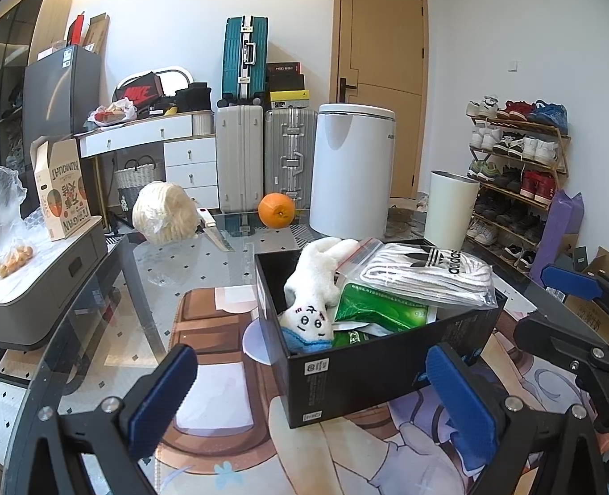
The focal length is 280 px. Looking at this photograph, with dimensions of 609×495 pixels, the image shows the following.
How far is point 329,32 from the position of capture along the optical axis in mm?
1739

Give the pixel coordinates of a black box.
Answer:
(386, 364)

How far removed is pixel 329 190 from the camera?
1.476 feet

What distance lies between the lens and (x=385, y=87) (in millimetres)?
2044

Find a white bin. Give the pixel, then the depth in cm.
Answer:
(350,174), 42.5 cm

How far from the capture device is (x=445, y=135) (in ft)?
6.597

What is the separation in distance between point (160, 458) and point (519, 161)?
5.813ft

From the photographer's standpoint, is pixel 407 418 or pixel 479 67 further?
pixel 479 67

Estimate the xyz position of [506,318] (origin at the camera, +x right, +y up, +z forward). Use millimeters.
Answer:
(245, -82, 258)

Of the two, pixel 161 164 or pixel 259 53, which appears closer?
pixel 259 53

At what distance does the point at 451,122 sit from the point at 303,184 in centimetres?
141.0

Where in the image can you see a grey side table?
[38,295]

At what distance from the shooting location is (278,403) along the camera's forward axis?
0.571 ft

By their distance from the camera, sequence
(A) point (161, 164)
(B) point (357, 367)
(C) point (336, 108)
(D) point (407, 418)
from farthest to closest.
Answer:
1. (A) point (161, 164)
2. (C) point (336, 108)
3. (D) point (407, 418)
4. (B) point (357, 367)

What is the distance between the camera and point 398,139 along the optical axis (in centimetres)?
228.8

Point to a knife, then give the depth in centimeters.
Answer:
[214,232], 46.3 centimeters

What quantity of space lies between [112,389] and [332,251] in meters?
0.222

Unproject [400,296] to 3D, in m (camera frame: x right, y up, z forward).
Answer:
(0.070, -0.035, 0.188)

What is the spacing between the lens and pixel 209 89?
58.81 inches

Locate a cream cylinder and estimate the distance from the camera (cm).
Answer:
(450, 208), 37.9 cm

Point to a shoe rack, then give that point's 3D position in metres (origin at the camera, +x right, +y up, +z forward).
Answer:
(515, 165), at (1.283, 0.530, 1.261)

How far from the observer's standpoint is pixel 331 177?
43.9 centimetres

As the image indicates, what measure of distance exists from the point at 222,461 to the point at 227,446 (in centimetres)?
1.2
